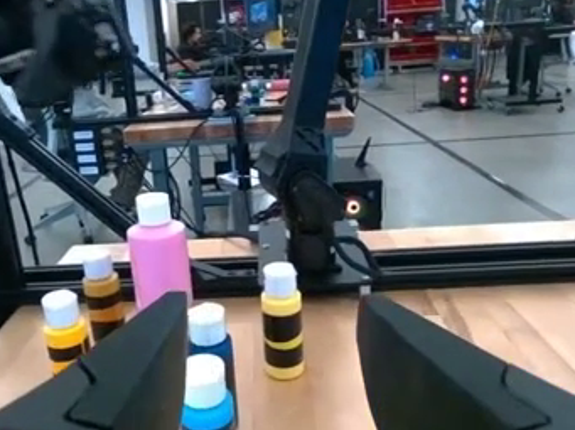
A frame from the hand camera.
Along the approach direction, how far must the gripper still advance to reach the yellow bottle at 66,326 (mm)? I'd say 280 millimetres.
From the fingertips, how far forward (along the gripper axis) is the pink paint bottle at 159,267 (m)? 0.313 metres along the approach axis.
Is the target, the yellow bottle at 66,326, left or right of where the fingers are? Left, as far as I can tell.
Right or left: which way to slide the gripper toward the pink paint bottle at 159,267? I'd say left.
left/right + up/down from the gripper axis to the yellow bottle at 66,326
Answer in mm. The in-plane displacement from the gripper axis to the yellow bottle at 66,326 amounts to 138 millimetres to the left and 172 millimetres down.
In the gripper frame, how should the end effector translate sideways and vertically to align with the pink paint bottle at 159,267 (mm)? Shift 67 millimetres to the left and 137 millimetres down.
